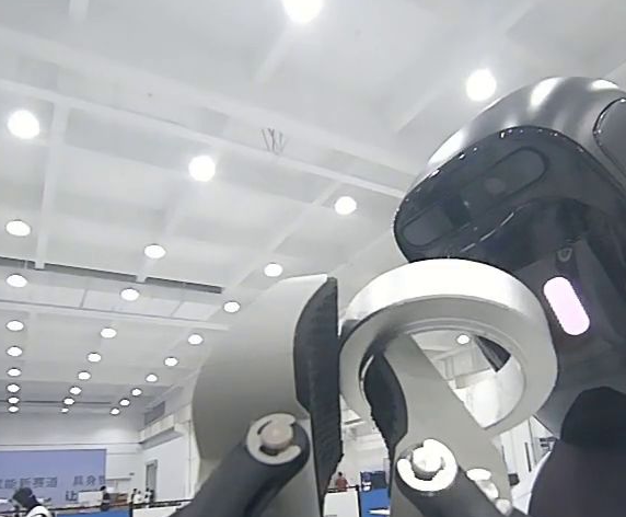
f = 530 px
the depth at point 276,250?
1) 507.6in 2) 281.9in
2)
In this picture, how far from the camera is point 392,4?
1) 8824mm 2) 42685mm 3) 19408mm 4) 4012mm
4)
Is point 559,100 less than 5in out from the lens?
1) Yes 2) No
2)
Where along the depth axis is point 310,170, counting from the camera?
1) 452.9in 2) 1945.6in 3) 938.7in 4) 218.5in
4)
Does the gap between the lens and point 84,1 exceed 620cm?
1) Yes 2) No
2)
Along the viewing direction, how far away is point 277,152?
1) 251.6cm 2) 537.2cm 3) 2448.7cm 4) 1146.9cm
2)
